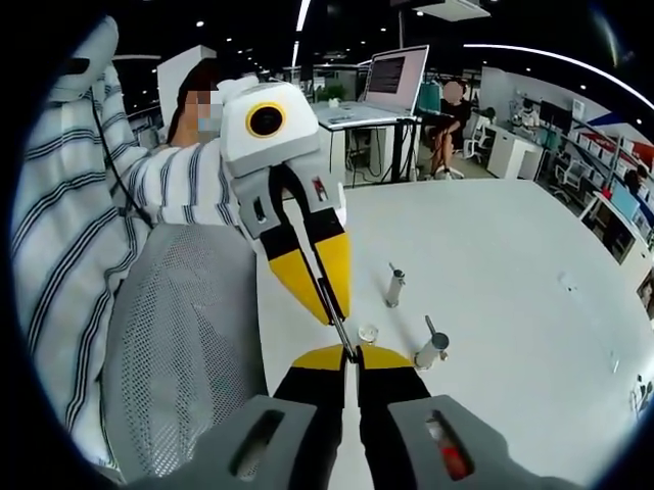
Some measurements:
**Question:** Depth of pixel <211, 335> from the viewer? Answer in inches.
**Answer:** Somewhere near 8.6 in.

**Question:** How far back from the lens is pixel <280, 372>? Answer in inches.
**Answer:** Close to 8.6 in.

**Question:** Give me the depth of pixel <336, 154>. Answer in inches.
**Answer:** 74.1 in, roughly.

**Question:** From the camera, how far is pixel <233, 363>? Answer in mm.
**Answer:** It's about 221 mm away.

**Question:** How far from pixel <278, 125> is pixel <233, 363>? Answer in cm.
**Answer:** Around 26.5 cm.

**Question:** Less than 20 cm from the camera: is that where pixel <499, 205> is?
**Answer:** Nope.

